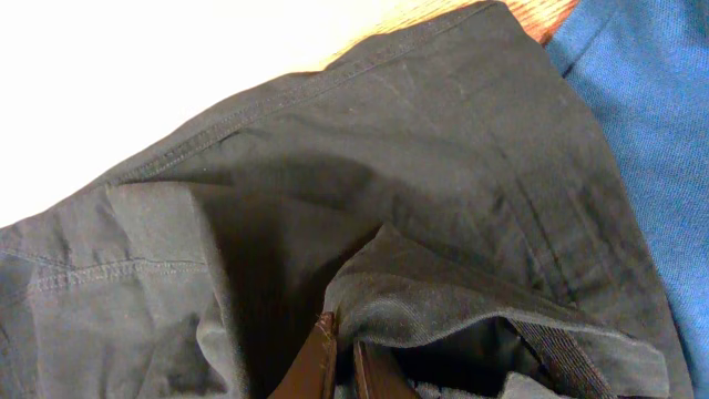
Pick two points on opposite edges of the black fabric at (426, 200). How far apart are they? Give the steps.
Physical span ≈ 35.5 cm
Opposite edges: (65, 200), (626, 200)
Apparent span = 626 − 65 = 561 px
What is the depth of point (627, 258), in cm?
18.6
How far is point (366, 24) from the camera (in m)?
0.21
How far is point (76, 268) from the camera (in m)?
0.25
